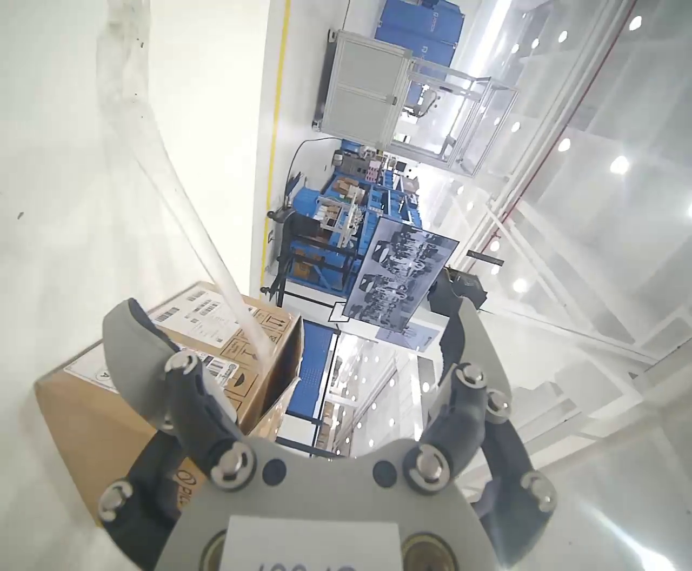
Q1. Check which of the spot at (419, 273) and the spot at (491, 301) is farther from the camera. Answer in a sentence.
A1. Comparing the spot at (491, 301) and the spot at (419, 273), the more distant object is the spot at (491, 301).

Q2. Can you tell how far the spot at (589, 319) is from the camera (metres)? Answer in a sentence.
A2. From the lens, the spot at (589, 319) is about 7.01 meters away.

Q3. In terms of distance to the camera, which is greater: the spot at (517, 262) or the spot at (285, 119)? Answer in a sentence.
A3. When the spot at (517, 262) and the spot at (285, 119) are compared by camera distance, the farther is the spot at (517, 262).

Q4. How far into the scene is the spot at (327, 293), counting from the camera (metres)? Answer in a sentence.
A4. The z-distance from the camera to the spot at (327, 293) is 4.00 meters.

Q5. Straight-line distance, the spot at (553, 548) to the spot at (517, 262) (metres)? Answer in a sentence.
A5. A straight line from the spot at (553, 548) to the spot at (517, 262) would be 8.78 meters long.

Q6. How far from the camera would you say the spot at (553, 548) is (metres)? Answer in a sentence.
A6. The spot at (553, 548) appears at a camera distance of 5.07 meters.

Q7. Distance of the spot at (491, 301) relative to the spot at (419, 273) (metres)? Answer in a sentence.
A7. Taking depth into account, the spot at (419, 273) and the spot at (491, 301) are 2.30 meters apart.

